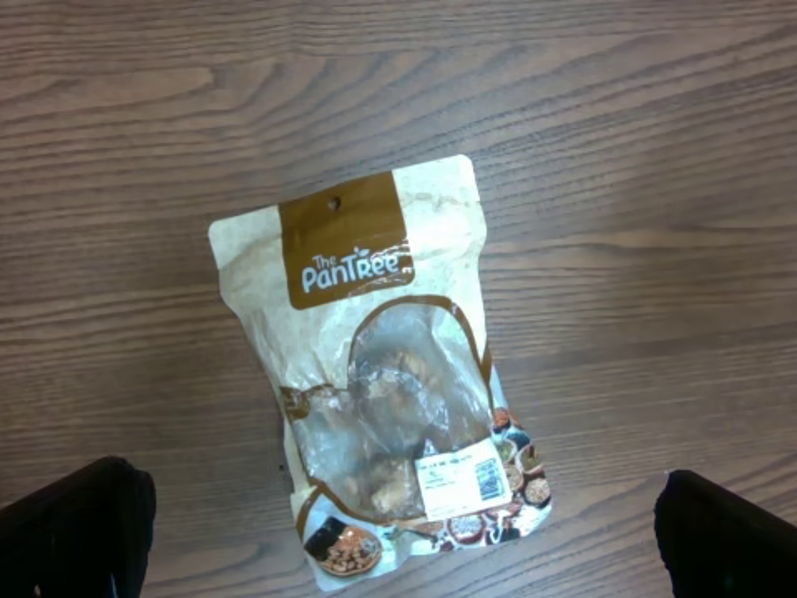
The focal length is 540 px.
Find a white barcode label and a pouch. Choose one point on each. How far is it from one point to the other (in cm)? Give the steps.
White barcode label: pixel (465, 484), depth ≈ 30.2 cm
Pouch: pixel (386, 382), depth ≈ 30.1 cm
Difference across the image ≈ 7.2 cm
Depth difference = 30.2 - 30.1 = 0.1 cm
Straight-line distance = √(difference across the image² + depth difference²) = √(7.2² + 0.1²) = 7.2 cm
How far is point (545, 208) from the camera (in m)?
0.335
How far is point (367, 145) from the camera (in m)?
0.320
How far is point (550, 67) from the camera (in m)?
0.329
